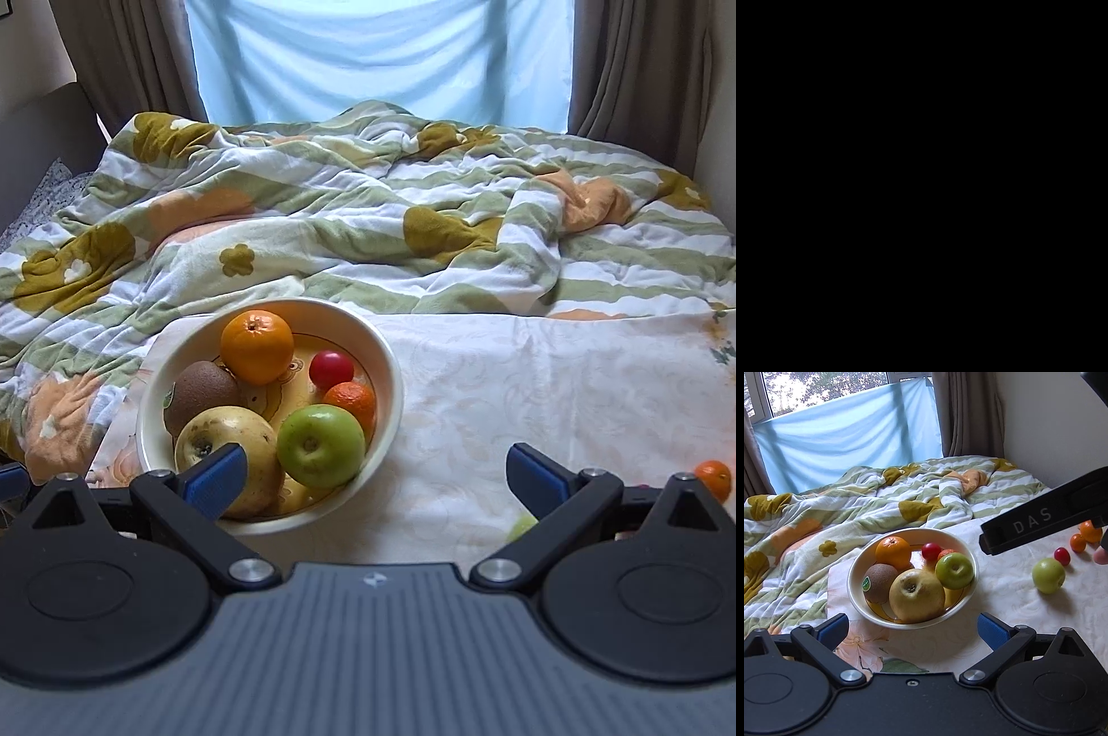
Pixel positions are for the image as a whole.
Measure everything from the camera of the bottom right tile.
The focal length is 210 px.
* **distance the green apple seen at x=1048, y=576 to the point at x=1052, y=551:** 4.5 inches
* **viewer distance to the green apple seen at x=1048, y=576:** 10.1 inches
* **the point at x=973, y=520 vs the point at x=1059, y=450 farther:** the point at x=1059, y=450
* **distance to the point at x=928, y=496 minus distance to the point at x=917, y=591:** 25.4 inches
* **the point at x=894, y=441 to the point at x=874, y=411 depth separation:** 7.4 inches
